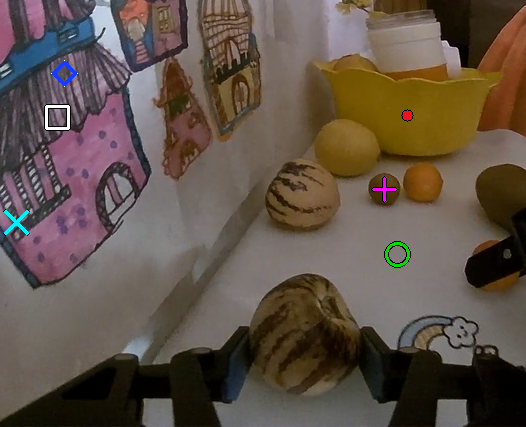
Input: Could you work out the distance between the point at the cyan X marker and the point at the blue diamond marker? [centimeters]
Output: around 5.3cm
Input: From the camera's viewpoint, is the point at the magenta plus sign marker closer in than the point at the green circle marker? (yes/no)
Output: no
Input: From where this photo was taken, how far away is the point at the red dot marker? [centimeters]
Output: around 31.0cm
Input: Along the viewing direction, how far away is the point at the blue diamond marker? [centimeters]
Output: around 10.5cm
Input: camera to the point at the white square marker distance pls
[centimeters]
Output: around 10.5cm
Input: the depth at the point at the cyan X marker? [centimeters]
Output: around 9.4cm
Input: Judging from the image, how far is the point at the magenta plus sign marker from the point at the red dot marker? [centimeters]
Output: around 9.2cm
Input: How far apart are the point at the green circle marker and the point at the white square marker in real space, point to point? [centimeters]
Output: around 21.1cm
